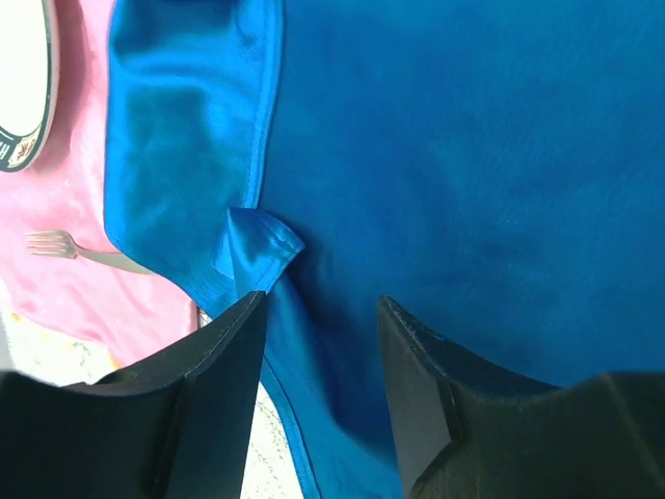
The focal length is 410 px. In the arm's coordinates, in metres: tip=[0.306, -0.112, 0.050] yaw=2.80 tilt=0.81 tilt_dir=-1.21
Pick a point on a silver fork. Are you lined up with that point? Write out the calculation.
Silver fork: pixel (45, 243)
Spot straight below the gripper: (366, 275)
Error right in the image ≈ -0.286 m
Error up in the image ≈ -0.028 m, after correcting for the viewing angle (in raw pixels, the point is above the landing spot)
Image right, in the arm's axes = (cos(yaw), sin(yaw)) = (cos(2.80), sin(2.80)) = (-0.942, 0.335)
Image up, in the arm's axes = (-sin(yaw), cos(yaw)) = (-0.335, -0.942)
Move = error right × image right + error up × image up = -0.286 × (-0.942, 0.335) + (-0.028) × (-0.335, -0.942) = (0.279, -0.069) m
Target = tip + move = (0.306, -0.112) + (0.279, -0.069) = (0.585, -0.181) m
Distance to move = √(0.279² + (-0.069)²) = 0.287 m
Lined up (within 0.02 m)? 0.287 ≥ 0.02, so no
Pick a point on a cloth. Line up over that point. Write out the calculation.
Cloth: pixel (135, 314)
Spot straight below the gripper: (366, 275)
Error right in the image ≈ -0.170 m
Error up in the image ≈ -0.060 m
Image right, in the arm's axes = (cos(yaw), sin(yaw)) = (cos(2.80), sin(2.80)) = (-0.942, 0.335)
Image up, in the arm's axes = (-sin(yaw), cos(yaw)) = (-0.335, -0.942)
Move = error right × image right + error up × image up = -0.170 × (-0.942, 0.335) + (-0.060) × (-0.335, -0.942) = (0.180, 0.000) m
Target = tip + move = (0.306, -0.112) + (0.180, 0.000) = (0.486, -0.112) m
Distance to move = √(0.180² + 0.000²) = 0.180 m
Lined up before the move (within 0.02 m)? 0.180 ≥ 0.02, so no
